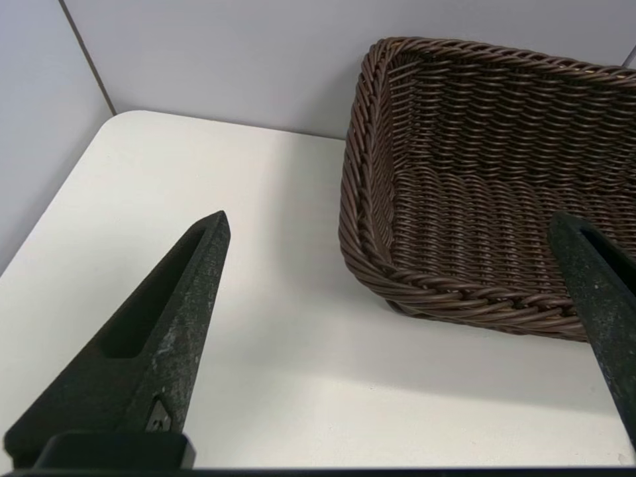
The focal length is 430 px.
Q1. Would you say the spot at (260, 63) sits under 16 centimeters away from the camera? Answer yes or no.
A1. No.

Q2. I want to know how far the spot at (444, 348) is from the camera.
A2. 27.8 centimeters.

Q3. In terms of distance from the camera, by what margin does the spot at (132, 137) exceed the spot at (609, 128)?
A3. 7.4 centimeters.

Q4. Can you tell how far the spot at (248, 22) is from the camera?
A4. 30.8 centimeters.

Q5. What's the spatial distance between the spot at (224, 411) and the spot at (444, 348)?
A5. 14.3 centimeters.

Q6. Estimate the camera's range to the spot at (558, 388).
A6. 26.4 centimeters.

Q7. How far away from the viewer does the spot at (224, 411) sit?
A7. 25.6 centimeters.

